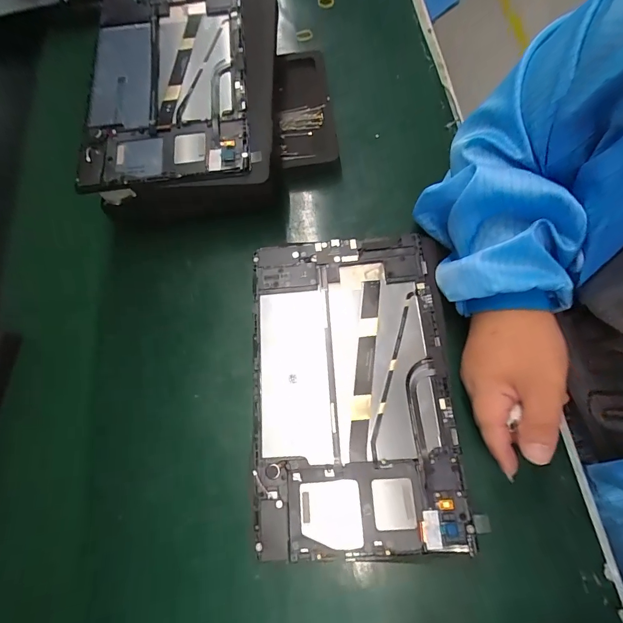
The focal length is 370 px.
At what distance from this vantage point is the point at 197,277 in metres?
0.36

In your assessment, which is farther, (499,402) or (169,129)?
(169,129)

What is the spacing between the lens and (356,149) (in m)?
0.39

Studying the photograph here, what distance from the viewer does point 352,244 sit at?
32.8 cm

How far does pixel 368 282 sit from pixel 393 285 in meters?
0.02

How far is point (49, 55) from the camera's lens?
0.53 meters

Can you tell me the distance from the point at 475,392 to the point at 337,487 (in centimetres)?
11.9

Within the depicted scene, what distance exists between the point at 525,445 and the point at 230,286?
27.0 centimetres

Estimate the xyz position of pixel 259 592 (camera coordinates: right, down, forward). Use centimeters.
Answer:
(-3.8, 20.8, 28.4)

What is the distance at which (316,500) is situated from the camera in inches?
10.78

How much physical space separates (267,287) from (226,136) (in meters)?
0.14

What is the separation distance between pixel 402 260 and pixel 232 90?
21.9 cm

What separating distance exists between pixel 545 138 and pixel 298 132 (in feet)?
0.79

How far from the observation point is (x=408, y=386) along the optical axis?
29.1cm

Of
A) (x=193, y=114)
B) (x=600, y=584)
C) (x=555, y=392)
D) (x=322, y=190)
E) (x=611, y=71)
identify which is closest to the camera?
(x=611, y=71)

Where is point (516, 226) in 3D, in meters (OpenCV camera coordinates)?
(0.144, -0.060, 0.261)

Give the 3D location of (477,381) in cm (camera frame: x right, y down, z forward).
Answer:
(11.4, 4.8, 25.9)

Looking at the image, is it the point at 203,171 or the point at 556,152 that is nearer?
the point at 556,152

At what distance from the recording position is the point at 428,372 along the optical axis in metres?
0.29

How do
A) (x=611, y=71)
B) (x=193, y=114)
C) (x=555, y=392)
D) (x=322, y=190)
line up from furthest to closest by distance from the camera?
(x=322, y=190) → (x=193, y=114) → (x=555, y=392) → (x=611, y=71)

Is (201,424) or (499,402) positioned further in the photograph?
(201,424)

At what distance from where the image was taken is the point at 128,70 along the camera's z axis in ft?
1.20

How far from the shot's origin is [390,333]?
30.5cm
